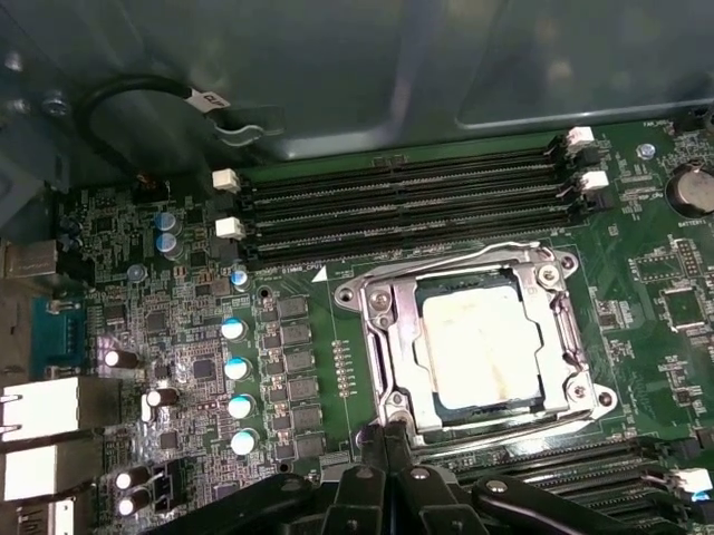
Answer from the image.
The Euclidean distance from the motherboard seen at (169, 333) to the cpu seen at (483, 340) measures 121 millimetres.
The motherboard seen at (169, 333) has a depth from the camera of 172 millimetres.
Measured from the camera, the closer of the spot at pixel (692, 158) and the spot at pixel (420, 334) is the spot at pixel (420, 334).
